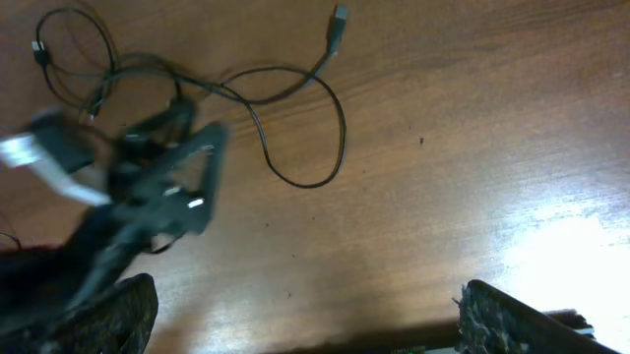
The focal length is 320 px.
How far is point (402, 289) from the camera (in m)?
0.405
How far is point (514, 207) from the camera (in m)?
0.358
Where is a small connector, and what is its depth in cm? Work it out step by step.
Position in the image: (42, 55)
Edge pixels: (37, 42), (45, 66)
Span in the image = √((45 − 37)² + (66 − 42)²) = 25 px
True span ≈ 3.5 cm
Depth = focal length × true span ÷ span in the image = 320 × 3.5 ÷ 25 = 44.8 cm
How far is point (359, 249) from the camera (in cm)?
40.8
